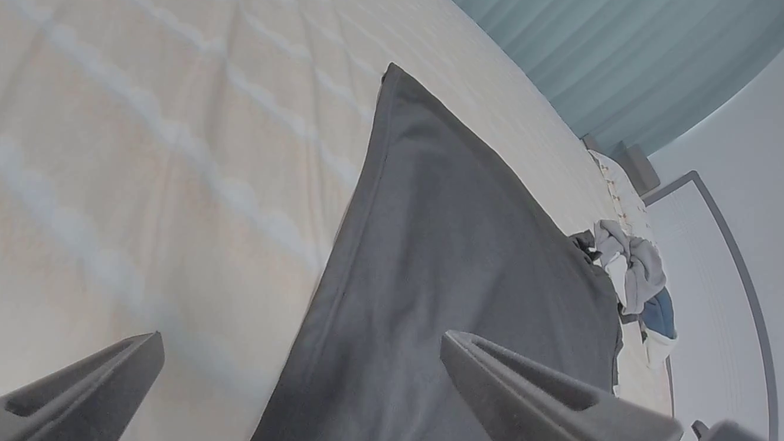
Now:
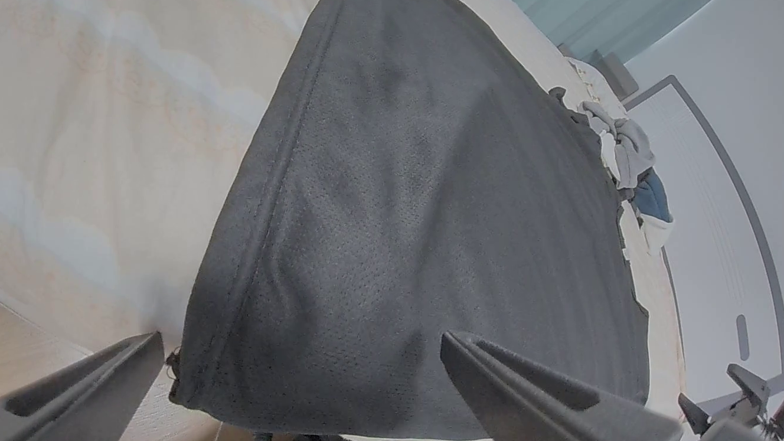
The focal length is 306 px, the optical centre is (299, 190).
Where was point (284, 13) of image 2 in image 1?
[306, 247]
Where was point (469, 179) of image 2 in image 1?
[448, 410]
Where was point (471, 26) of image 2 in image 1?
[496, 181]
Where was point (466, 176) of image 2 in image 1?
[445, 408]
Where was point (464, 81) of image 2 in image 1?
[474, 281]
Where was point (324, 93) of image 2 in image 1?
[329, 361]
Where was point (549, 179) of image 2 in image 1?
[541, 358]
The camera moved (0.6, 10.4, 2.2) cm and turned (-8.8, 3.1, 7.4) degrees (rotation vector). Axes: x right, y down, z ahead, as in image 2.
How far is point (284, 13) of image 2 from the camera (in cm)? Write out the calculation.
Match in image 1: (306, 247)
Lens distortion: too large to triangulate
Depth: about 15.6 cm
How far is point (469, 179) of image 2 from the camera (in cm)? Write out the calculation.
Match in image 1: (448, 410)
Lens distortion: too large to triangulate
Depth: about 15.3 cm
